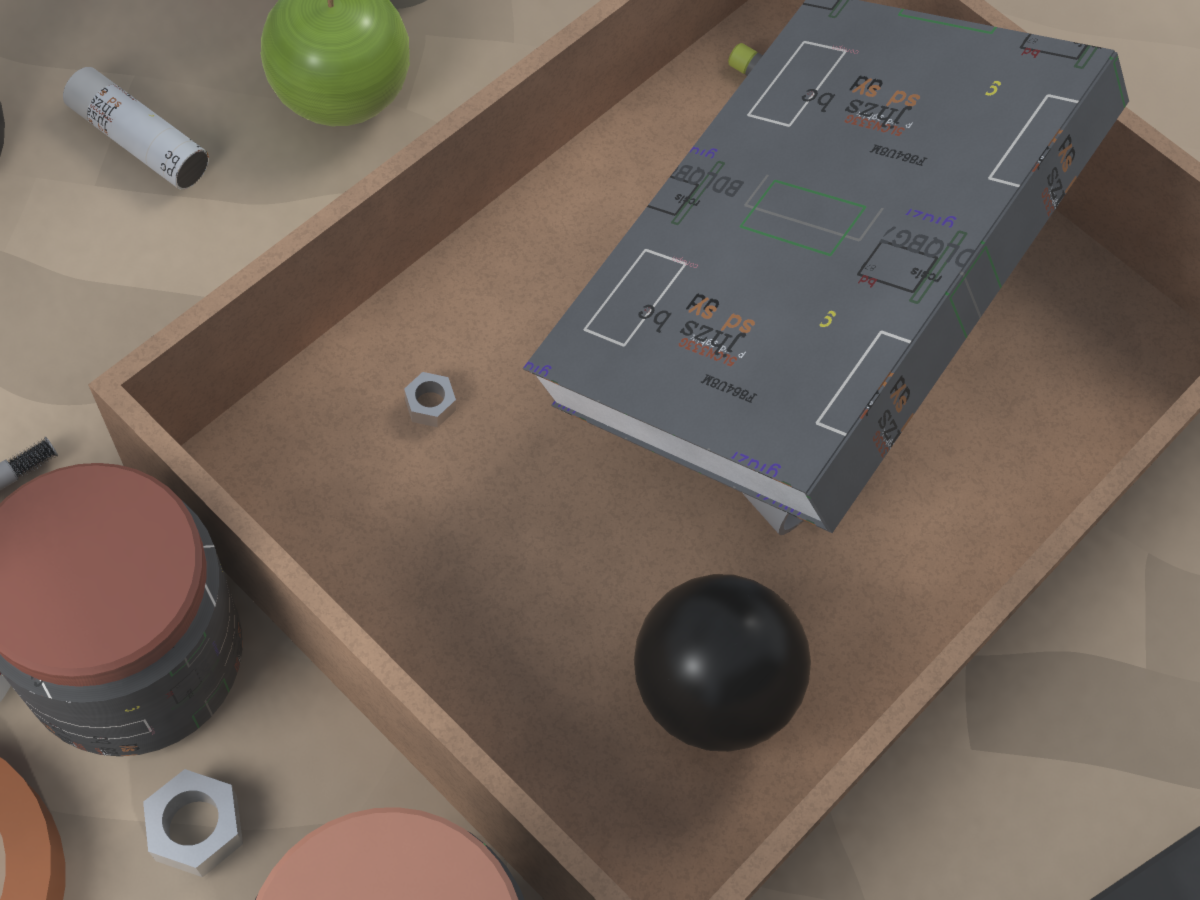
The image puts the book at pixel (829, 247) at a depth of 60 centimeters.
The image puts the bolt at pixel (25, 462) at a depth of 67 centimeters.
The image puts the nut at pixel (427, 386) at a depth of 70 centimeters.
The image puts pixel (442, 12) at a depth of 80 centimeters.
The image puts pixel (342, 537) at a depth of 67 centimeters.
